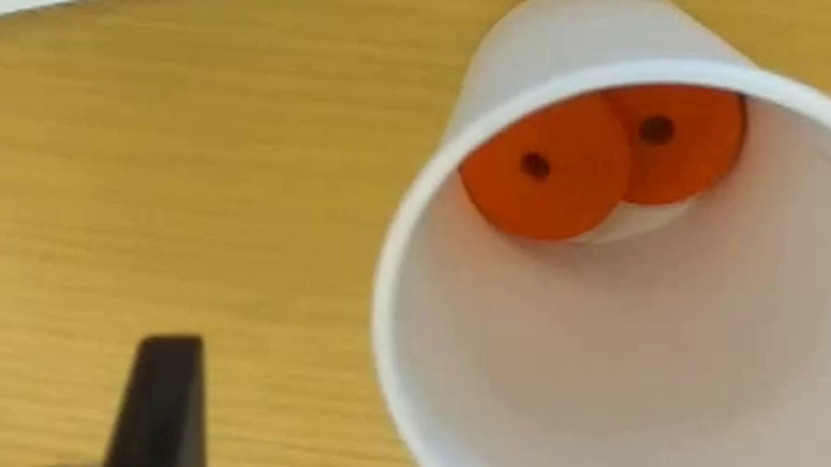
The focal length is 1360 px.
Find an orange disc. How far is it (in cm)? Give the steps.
Pixel: (687, 121)
Opposite edges: (632, 147), (744, 133)
Apparent size = sqrt((744 - 632)**2 + (147 - 133)**2) = 113 px
Actual size ~ 2.4 cm
Depth = focal length * actual size / apparent size = 1360 * 2.4 / 113 = 28.9 cm
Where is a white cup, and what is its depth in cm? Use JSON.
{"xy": [661, 380], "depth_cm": 25.9}
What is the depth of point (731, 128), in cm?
29.1
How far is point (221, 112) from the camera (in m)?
0.31
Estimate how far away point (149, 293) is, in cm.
33.4
